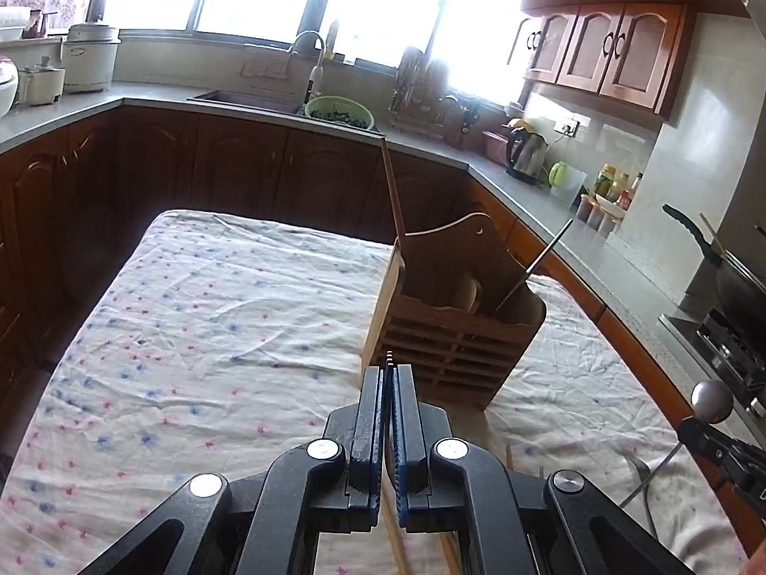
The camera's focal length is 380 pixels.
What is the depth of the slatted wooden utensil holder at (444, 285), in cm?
35.0
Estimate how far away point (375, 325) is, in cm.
36.7
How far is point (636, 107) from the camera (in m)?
0.918
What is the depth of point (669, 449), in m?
0.384
